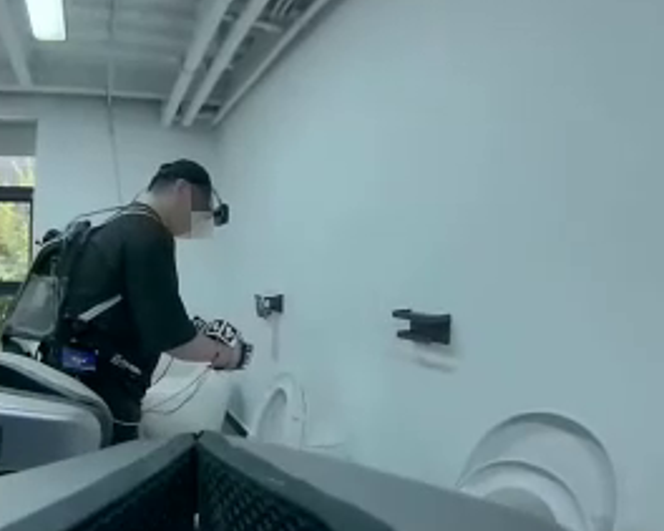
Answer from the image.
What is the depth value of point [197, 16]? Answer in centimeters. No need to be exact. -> It's about 186 centimeters away.
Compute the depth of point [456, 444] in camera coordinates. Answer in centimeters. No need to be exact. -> That's 117 centimeters.
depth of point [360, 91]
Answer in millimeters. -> Close to 1514 millimeters.
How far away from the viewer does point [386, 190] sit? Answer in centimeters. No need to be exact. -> 144 centimeters or so.
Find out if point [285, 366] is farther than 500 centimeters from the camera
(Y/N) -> N
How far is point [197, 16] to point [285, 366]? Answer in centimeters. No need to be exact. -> They're about 207 centimeters apart.
